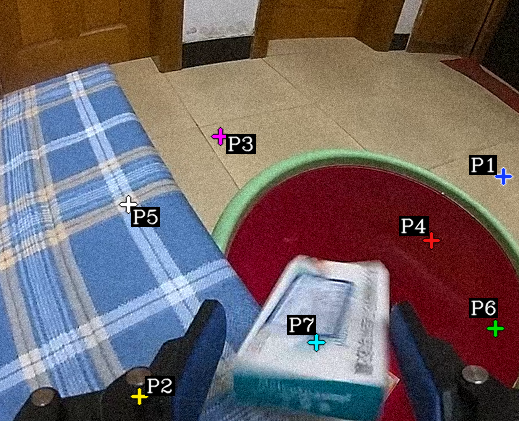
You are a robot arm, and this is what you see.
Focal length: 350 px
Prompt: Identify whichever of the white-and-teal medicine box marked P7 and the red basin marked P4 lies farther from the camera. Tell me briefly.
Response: Looks like the red basin.

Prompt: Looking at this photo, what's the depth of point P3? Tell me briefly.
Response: I'd say 46.4 inches.

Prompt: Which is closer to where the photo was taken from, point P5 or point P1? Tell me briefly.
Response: Should be point P5.

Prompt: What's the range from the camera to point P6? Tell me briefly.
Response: Approximately 8.9 inches.

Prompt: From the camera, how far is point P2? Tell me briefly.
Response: 2.7 inches, roughly.

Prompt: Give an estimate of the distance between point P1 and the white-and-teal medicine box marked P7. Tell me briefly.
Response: They're about 59.5 inches apart.

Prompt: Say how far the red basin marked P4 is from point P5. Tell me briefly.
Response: About 10.3 inches.

